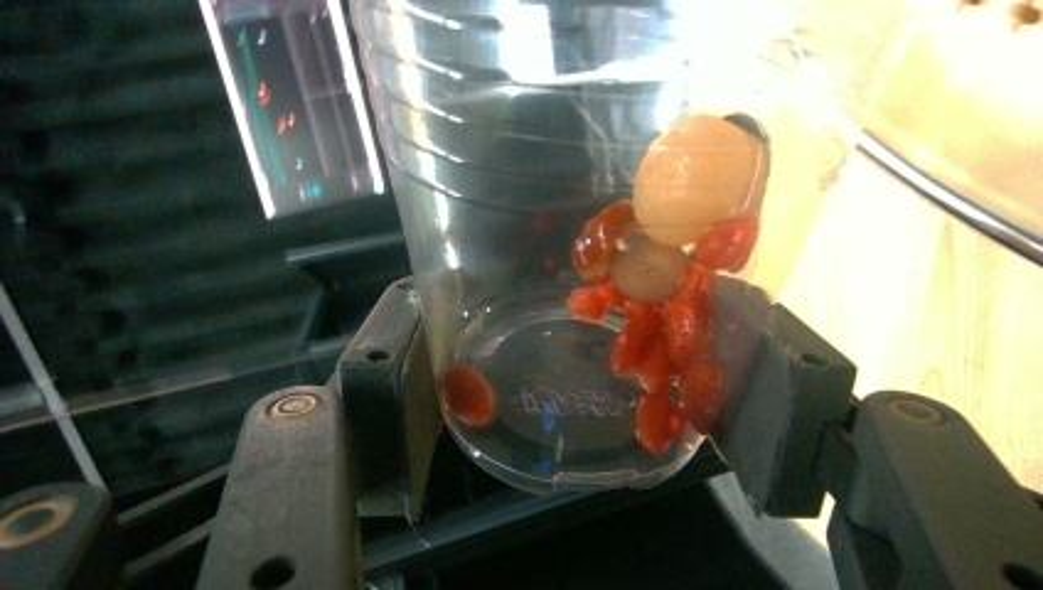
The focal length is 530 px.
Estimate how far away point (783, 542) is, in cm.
121.1
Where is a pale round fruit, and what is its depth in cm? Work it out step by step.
Position in the image: (699, 178)
Opposite edges: (635, 205), (765, 145)
Apparent size = sqrt((765 - 635)^2 + (205 - 145)^2) = 143 px
Actual size ≈ 1.6 cm
Distance = focal length * actual size / apparent size = 530 * 1.6 / 143 = 5.9 cm
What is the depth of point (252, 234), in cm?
178.8
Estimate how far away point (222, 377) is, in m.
1.910
